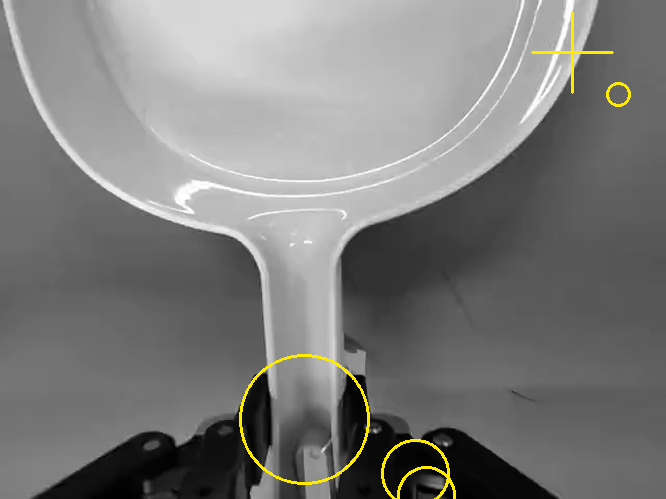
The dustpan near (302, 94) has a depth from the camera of 0.198 meters.
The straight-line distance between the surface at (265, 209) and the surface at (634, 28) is 0.183 meters.
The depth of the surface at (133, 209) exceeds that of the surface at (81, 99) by 0.063 meters.
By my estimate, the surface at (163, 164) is 0.184 meters from the camera.
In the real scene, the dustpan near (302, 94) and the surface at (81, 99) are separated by 0.097 meters, point to point.
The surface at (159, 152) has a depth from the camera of 0.189 meters.
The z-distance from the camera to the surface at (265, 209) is 0.173 meters.
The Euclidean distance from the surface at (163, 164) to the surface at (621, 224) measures 0.226 meters.
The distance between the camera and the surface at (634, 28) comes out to 0.180 meters.
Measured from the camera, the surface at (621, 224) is 0.202 meters away.
